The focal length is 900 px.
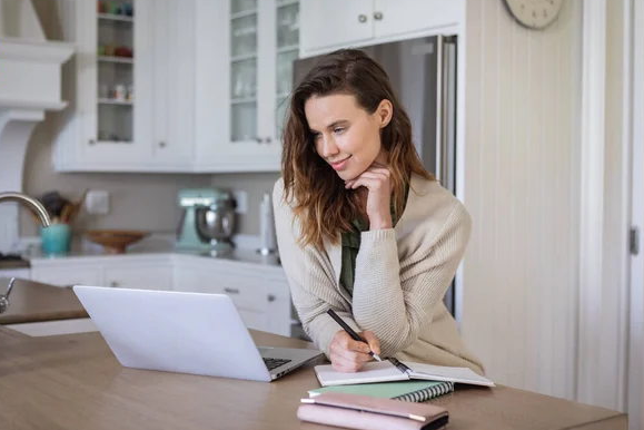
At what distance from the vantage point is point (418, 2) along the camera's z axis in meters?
3.22

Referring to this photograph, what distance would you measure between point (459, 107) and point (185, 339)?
1771mm

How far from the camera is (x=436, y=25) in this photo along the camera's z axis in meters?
3.15

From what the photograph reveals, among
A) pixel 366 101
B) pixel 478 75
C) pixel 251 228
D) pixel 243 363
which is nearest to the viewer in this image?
pixel 243 363

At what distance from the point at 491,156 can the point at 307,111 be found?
1.45 m

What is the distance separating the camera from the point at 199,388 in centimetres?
153

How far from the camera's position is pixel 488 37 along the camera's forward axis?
3148mm

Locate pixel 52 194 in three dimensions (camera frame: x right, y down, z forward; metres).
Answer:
(-1.35, -0.10, 4.53)

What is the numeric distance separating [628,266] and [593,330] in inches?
10.8

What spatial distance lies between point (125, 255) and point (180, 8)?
51.5 inches

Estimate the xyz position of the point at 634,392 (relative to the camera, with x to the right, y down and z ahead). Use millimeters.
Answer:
(1165, 661, 3372)

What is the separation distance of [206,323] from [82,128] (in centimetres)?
313

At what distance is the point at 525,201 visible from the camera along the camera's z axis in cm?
329

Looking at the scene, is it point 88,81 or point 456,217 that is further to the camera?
point 88,81

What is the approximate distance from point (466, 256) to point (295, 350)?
4.57ft

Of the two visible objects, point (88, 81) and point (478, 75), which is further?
point (88, 81)

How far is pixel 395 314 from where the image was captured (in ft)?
5.86

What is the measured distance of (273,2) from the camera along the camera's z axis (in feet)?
13.9

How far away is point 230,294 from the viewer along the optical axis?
4.17 m

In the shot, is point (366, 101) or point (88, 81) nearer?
point (366, 101)

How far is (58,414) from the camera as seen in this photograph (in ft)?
4.51

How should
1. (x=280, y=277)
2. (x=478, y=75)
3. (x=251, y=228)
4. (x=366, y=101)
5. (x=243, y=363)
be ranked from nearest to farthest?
(x=243, y=363) → (x=366, y=101) → (x=478, y=75) → (x=280, y=277) → (x=251, y=228)

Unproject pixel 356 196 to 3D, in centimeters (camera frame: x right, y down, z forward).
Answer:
(8, -4, 200)
